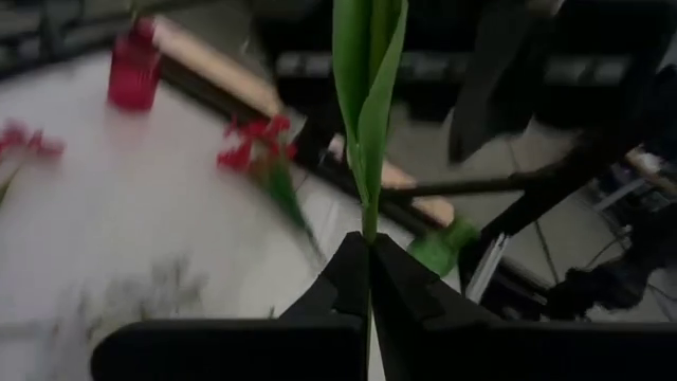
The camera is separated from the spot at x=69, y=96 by 46.1 centimetres.
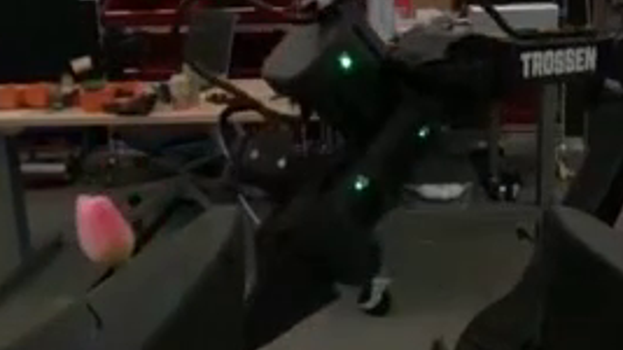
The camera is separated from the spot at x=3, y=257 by 355.2 centimetres.
